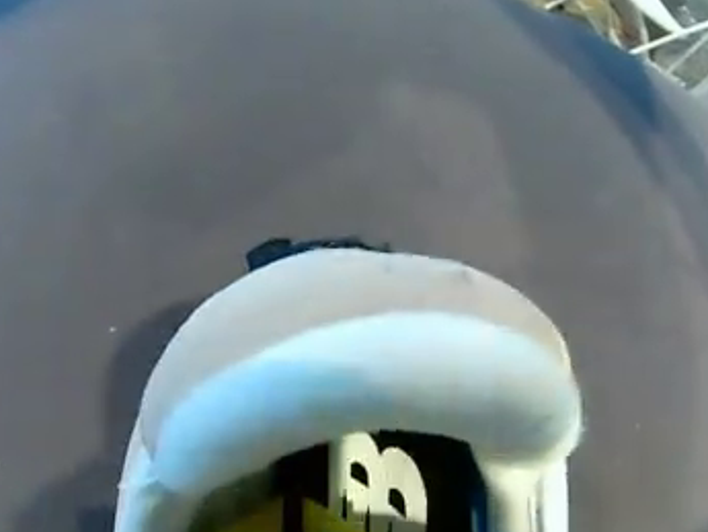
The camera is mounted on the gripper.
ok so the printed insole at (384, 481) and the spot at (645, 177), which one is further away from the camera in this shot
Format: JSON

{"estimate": "spot at (645, 177)"}

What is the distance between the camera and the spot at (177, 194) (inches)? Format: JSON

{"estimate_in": 6.2}

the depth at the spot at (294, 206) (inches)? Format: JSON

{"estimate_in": 6.5}

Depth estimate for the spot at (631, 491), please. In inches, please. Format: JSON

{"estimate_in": 6.3}

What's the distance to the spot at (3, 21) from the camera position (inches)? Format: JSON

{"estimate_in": 6.8}

